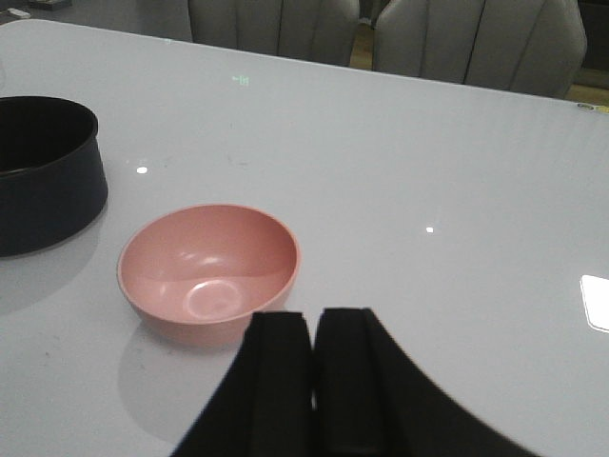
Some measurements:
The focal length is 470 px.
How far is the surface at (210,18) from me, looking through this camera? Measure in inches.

51.2 inches

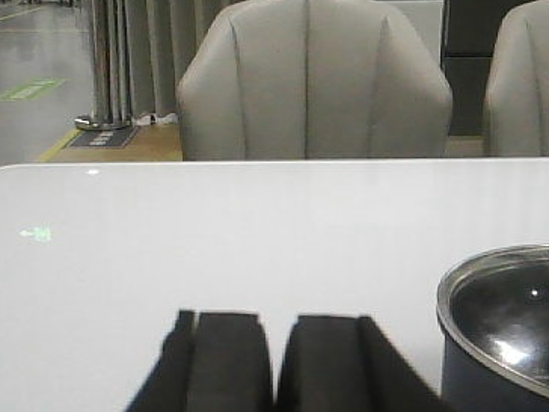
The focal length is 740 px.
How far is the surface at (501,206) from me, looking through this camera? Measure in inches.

29.9 inches

